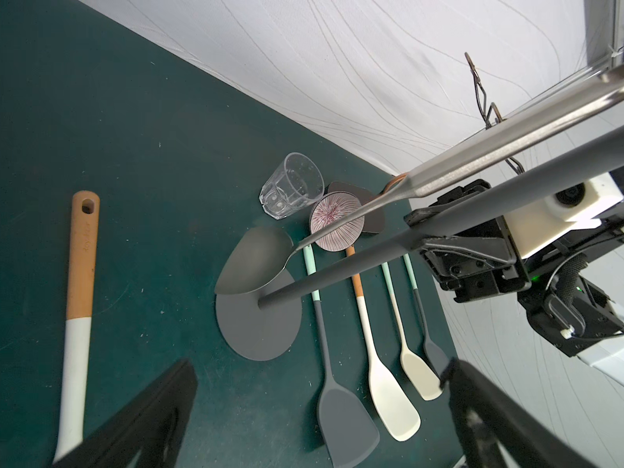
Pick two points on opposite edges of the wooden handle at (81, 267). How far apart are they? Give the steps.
True span ~ 12.2 cm
Endpoints: (79, 317), (86, 190)
Apparent span = sqrt((86 - 79)**2 + (317 - 190)**2) = 127 px
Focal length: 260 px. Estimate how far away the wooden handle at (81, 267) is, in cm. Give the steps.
Depth = focal length * true span / apparent span = 260 * 12.2 / 127 = 25.0 cm
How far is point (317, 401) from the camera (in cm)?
38.8
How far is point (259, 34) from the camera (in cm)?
45.4
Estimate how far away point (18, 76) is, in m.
0.28
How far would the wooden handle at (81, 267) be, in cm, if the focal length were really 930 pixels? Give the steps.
Depth = focal length * true span / apparent span = 930 * 12.2 / 127 = 89.3 cm
